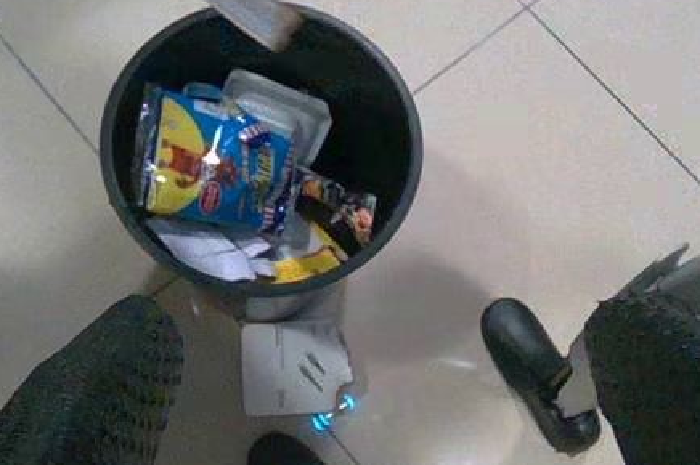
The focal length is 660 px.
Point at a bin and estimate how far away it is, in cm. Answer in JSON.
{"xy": [185, 52], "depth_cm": 54.0}
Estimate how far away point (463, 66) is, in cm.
80.2
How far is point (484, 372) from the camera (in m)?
0.707
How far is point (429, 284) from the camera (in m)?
0.725
